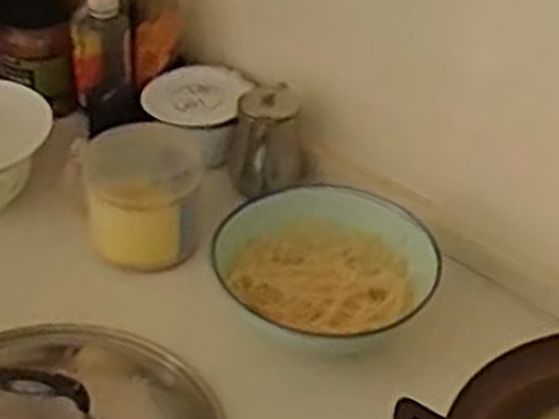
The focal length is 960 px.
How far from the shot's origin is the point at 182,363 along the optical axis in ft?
2.566

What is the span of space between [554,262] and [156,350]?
0.387 meters

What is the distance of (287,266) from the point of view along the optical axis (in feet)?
2.929

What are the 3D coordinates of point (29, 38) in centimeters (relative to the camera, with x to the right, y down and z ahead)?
(-28.3, -19.3, 108.9)

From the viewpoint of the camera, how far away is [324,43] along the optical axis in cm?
125.7

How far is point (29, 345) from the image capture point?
2.708ft

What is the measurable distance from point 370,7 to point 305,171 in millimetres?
348

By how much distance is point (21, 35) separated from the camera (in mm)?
1082

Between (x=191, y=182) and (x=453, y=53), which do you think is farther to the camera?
(x=453, y=53)

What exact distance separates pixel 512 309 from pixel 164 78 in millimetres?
457

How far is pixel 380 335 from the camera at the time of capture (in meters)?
0.823

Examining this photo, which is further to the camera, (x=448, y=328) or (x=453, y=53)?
(x=453, y=53)

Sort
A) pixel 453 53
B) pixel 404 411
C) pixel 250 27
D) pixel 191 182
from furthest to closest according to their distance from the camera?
pixel 453 53
pixel 250 27
pixel 191 182
pixel 404 411

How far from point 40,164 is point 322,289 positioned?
326 millimetres

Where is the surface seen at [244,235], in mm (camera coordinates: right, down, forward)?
(-33, 25, 917)

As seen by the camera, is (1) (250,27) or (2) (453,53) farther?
(2) (453,53)

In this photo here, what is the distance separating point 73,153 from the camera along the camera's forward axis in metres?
0.949

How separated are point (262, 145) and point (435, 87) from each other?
35.0 cm

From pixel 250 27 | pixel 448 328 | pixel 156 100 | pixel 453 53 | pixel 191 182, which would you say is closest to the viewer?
pixel 448 328

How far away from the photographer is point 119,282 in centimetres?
93.7

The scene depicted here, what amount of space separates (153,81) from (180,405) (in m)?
0.414

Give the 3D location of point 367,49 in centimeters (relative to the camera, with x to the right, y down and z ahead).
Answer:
(11.7, -21.2, 129.9)

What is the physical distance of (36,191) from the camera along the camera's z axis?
0.983 meters
